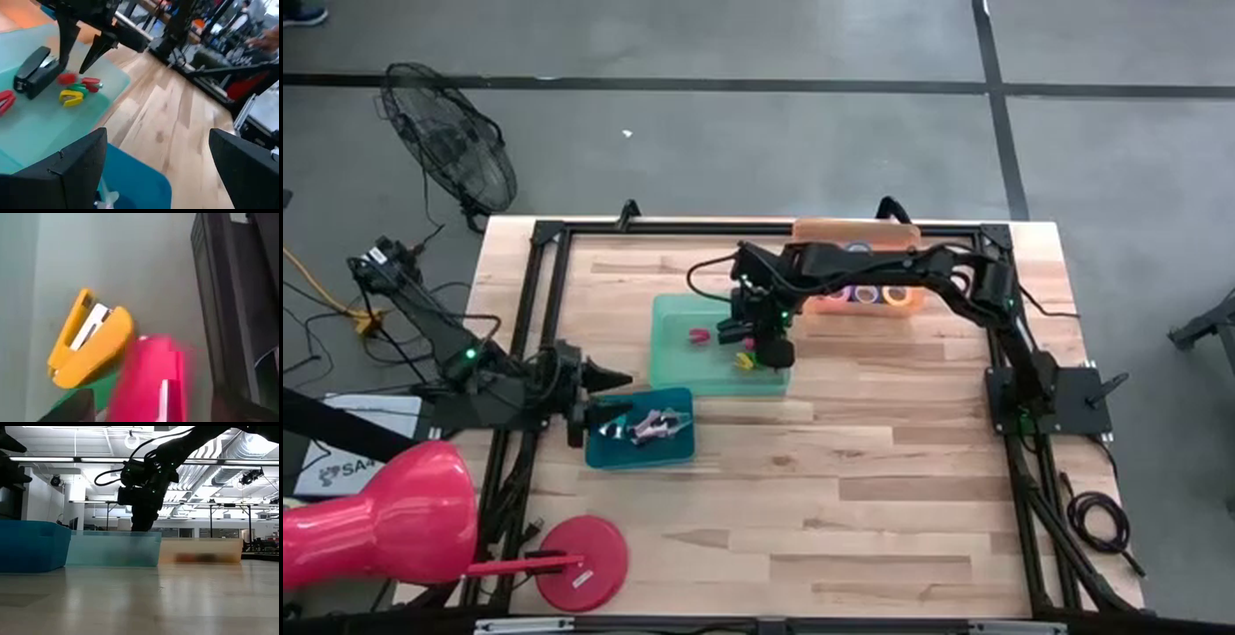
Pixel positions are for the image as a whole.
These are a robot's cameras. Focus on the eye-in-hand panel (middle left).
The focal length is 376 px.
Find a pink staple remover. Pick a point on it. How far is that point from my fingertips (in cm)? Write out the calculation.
Where the fingertips would meet: pixel (157, 402), depth ≈ 10.9 cm
Pink staple remover: pixel (153, 407), depth ≈ 12.9 cm
Ahead = object depth − fingertip depth = 12.9 − 10.9 = 2.0 cm
Right of the fingertips ≈ 0.1 cm
Down from the fingertips ≈ 0.5 cm
Straight-line distance = √(ahead² + right² + down²) = √(2.0² + 0.1² + 0.5²) = 2.1 cm
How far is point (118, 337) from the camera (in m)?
0.145
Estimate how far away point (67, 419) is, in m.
0.083
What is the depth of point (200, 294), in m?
0.148
